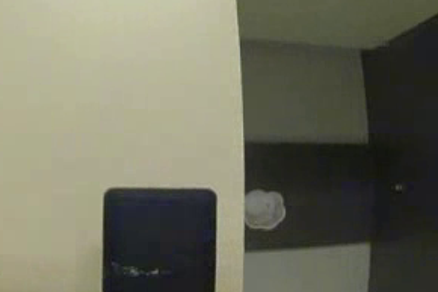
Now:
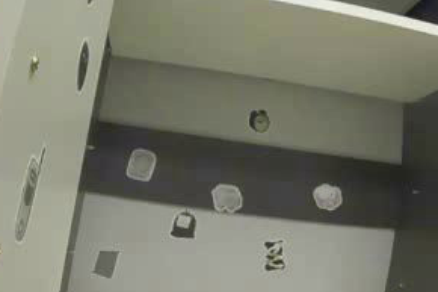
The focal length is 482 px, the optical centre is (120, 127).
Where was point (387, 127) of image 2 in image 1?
[336, 91]
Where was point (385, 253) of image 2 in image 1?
[359, 286]
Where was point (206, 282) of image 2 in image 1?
out of view
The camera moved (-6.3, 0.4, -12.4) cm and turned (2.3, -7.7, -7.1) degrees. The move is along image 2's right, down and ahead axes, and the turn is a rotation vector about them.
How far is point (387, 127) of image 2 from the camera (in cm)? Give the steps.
In image 1: (336, 91)
Lens distortion: too large to triangulate
Depth by eye ≈ 34.1 cm
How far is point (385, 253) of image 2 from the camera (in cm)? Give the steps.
In image 1: (359, 286)
Lens distortion: too large to triangulate
Depth by eye ≈ 32.4 cm
